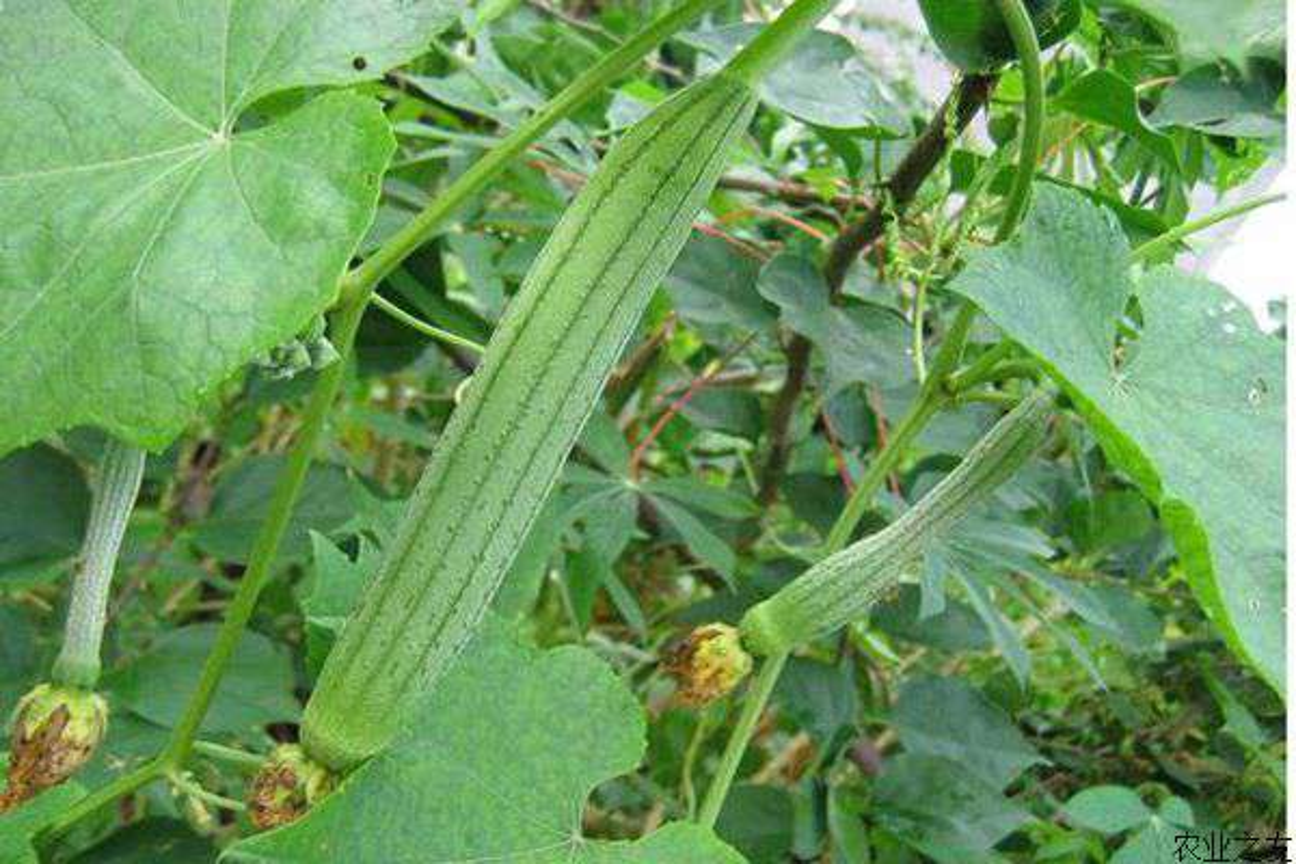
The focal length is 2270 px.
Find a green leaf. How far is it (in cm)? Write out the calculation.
Pixel: (1161, 402)
Endpoints: (1035, 199), (1281, 687)
Size in pixels = sqrt((1281 - 1035)**2 + (687 - 199)**2) = 546 px
True size ~ 16.3 cm
Distance = focal length * true size / size in pixels = 2270 * 16.3 / 546 = 67.8 cm
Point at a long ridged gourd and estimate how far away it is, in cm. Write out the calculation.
Pixel: (893, 543)
Endpoints: (752, 651), (1050, 409)
Size in pixels = sqrt((1050 - 752)**2 + (651 - 409)**2) = 384 px
True size ~ 12.5 cm
Distance = focal length * true size / size in pixels = 2270 * 12.5 / 384 = 73.9 cm
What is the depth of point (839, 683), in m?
0.960
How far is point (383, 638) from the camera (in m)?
0.643
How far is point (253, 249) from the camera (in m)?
0.629
